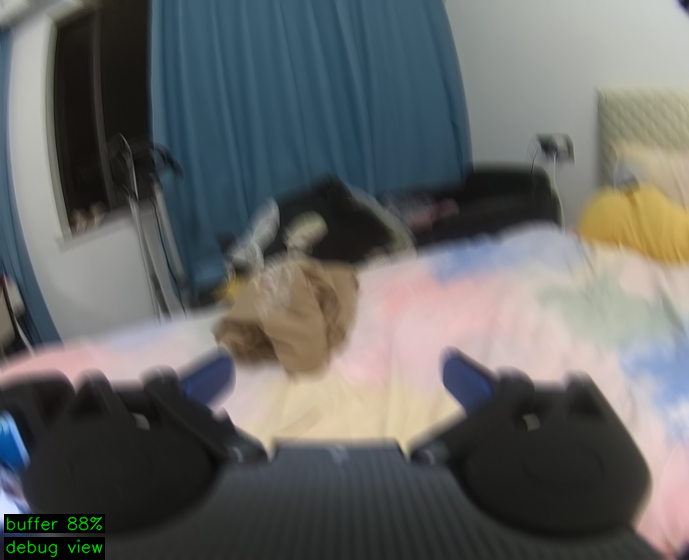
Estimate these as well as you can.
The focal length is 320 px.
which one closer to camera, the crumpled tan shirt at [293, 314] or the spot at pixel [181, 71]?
crumpled tan shirt at [293, 314]
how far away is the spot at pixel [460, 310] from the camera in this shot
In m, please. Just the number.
0.46
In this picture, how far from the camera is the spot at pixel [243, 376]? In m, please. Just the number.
0.41
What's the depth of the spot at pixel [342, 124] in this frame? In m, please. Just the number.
1.50
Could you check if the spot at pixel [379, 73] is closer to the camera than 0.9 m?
No.
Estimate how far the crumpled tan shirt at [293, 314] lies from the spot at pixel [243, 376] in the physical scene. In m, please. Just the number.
0.11
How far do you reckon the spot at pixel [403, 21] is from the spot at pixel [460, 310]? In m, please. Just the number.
1.79
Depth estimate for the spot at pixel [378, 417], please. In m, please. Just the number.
0.31
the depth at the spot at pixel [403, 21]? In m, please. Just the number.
1.38
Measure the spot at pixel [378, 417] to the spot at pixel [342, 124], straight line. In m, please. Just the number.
1.51
